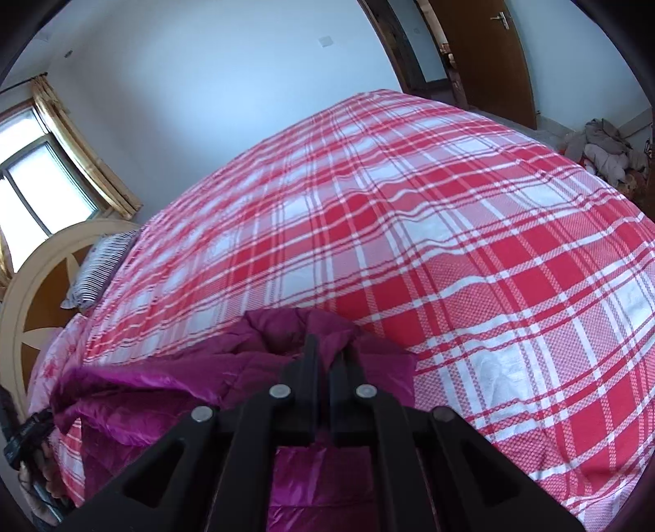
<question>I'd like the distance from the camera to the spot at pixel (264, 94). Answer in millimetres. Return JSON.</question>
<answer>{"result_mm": 1536}</answer>
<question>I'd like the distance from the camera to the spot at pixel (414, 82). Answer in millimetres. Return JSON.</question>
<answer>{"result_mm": 2542}</answer>
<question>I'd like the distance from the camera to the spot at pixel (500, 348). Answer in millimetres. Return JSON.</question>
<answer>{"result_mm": 135}</answer>
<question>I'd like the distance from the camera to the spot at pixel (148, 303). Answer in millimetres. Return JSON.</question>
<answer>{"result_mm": 487}</answer>
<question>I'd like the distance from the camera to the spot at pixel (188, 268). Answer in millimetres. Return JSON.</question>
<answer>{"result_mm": 479}</answer>
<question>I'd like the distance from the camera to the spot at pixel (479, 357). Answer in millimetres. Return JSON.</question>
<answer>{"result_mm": 141}</answer>
